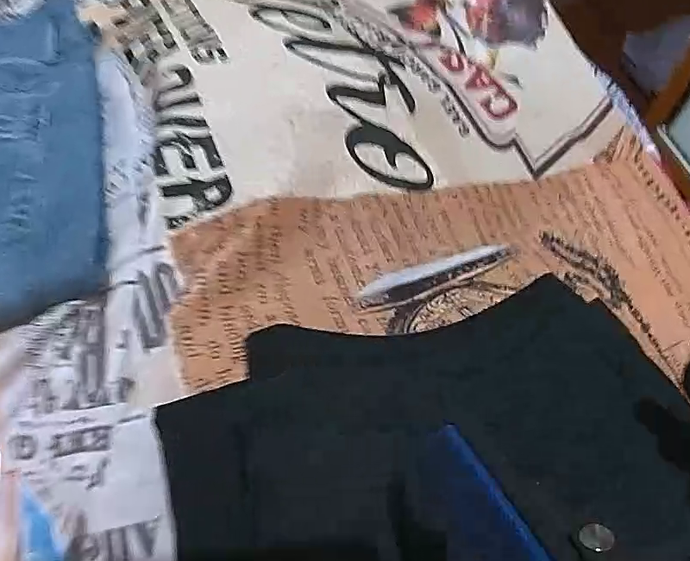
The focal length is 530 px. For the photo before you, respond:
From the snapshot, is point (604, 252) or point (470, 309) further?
point (604, 252)

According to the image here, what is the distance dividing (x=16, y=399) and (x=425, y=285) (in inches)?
9.12

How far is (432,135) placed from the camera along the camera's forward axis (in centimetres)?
35.8

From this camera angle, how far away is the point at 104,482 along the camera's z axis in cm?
19.1

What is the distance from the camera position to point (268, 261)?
0.282 metres

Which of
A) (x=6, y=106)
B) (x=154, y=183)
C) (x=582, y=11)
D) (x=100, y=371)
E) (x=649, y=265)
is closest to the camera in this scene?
(x=100, y=371)

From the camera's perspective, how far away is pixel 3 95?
324 mm

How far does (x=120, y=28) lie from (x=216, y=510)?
1.332 feet

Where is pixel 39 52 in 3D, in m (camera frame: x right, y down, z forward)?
(-0.231, -0.184, 0.340)

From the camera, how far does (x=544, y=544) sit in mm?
72

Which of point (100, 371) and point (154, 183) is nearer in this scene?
point (100, 371)

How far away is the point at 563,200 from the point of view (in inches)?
14.91

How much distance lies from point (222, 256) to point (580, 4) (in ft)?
7.058

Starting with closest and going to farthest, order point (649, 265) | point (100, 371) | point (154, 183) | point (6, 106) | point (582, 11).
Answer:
point (100, 371) → point (154, 183) → point (6, 106) → point (649, 265) → point (582, 11)

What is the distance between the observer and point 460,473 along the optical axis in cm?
9.7

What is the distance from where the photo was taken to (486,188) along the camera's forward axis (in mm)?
361

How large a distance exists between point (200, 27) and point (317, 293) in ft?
0.733

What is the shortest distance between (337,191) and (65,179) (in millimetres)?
168

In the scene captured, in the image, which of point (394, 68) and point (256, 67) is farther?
point (394, 68)

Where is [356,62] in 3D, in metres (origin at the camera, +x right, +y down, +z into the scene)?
(0.014, -0.151, 0.352)

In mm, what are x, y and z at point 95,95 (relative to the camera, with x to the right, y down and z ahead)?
(-166, -130, 320)

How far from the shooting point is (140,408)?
22.5 centimetres

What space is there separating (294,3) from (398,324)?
26.8 cm
